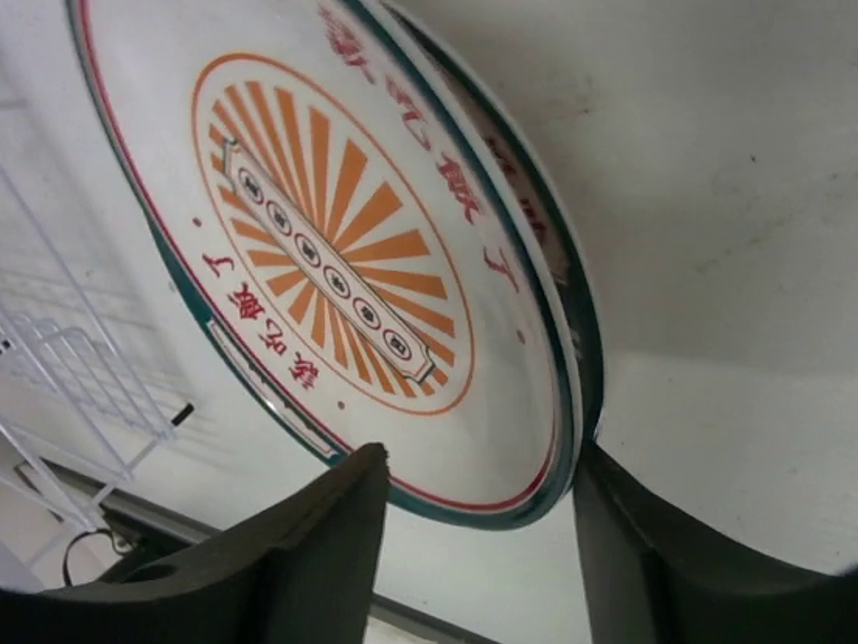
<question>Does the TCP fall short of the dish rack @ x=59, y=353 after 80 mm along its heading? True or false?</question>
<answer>True.</answer>
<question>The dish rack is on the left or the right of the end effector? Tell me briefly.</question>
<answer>Going by the photo, left.</answer>
